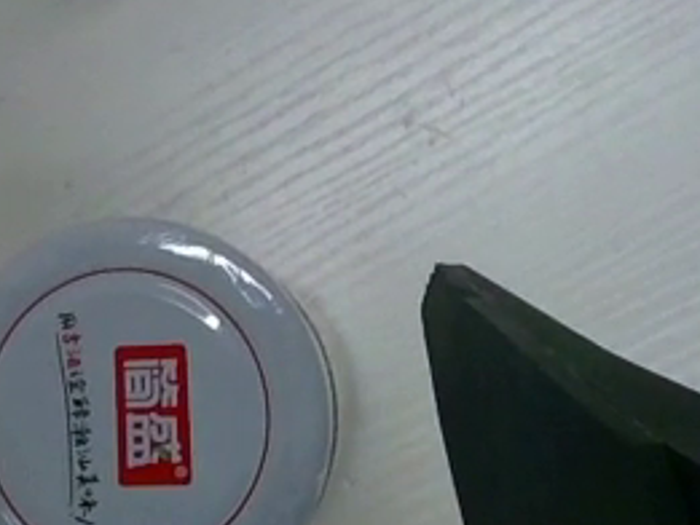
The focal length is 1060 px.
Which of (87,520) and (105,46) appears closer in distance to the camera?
(87,520)

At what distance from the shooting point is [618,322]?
0.248 meters

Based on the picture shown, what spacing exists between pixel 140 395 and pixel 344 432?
0.070 m

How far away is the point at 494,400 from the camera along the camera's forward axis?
12.3 cm

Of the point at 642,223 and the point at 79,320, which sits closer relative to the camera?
the point at 79,320

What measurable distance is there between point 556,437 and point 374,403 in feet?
0.480

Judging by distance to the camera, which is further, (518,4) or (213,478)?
(518,4)

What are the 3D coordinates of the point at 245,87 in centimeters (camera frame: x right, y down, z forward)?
(-2.6, -4.3, 25.7)

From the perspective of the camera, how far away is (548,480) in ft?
0.350

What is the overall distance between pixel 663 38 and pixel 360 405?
110 mm

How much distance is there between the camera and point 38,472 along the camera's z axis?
0.623 feet

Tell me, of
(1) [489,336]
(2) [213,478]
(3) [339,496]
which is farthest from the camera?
(3) [339,496]

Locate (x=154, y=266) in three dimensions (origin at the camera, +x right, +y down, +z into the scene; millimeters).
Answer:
(-36, 1, 191)

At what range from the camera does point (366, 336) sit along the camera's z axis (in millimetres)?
250

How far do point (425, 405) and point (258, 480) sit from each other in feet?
0.221

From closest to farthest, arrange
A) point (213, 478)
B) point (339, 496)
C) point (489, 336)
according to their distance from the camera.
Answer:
point (489, 336) → point (213, 478) → point (339, 496)

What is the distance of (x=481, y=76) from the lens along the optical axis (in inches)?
10.04

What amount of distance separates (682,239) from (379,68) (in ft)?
0.256

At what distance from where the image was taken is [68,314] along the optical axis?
0.191 metres

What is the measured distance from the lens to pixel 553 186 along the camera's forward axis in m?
0.252

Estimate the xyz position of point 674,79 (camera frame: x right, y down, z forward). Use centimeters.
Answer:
(7.3, -4.3, 25.3)

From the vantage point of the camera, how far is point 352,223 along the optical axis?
0.829ft
